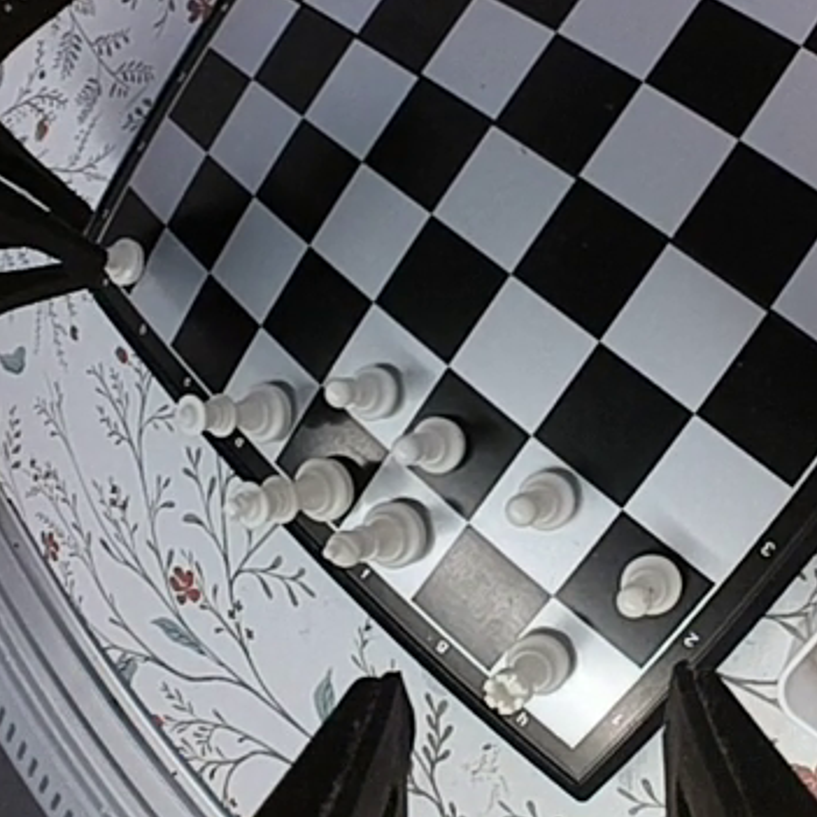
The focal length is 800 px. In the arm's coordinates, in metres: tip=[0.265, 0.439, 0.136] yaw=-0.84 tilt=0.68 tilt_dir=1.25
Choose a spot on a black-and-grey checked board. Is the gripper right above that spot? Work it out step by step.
Black-and-grey checked board: pixel (629, 103)
Going straight down, the gripper lands at: (690, 557)
Error right in the image ≈ -0.011 m
Error up in the image ≈ 0.121 m
Image right, in the arm's axes = (cos(yaw), sin(yaw)) = (cos(-0.84), sin(-0.84)) = (0.667, -0.745)
Image up, in the arm's axes = (-sin(yaw), cos(yaw)) = (0.745, 0.667)
Move = error right · image right + error up · image up = -0.011 · (0.667, -0.745) + 0.121 · (0.745, 0.667) = (0.083, 0.089) m
New position = tip + move = (0.265, 0.439) + (0.083, 0.089) = (0.348, 0.528) m
Distance to move = √(0.083² + 0.089²) = 0.122 m
Lined up (within 0.02 m)? 0.122 ≥ 0.02, so no
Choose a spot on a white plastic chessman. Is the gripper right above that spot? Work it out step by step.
White plastic chessman: pixel (536, 662)
Going straight down, the gripper lands at: (690, 557)
Error right in the image ≈ -0.039 m
Error up in the image ≈ -0.029 m
Image right, in the arm's axes = (cos(yaw), sin(yaw)) = (cos(-0.84), sin(-0.84)) = (0.667, -0.745)
Image up, in the arm's axes = (-sin(yaw), cos(yaw)) = (0.745, 0.667)
Move = error right · image right + error up · image up = -0.039 · (0.667, -0.745) + (-0.029) · (0.745, 0.667) = (-0.048, 0.010) m
New position = tip + move = (0.265, 0.439) + (-0.048, 0.010) = (0.217, 0.449) m
Distance to move = √((-0.048)² + 0.010²) = 0.049 m
Lined up (within 0.02 m)? 0.049 ≥ 0.02, so no
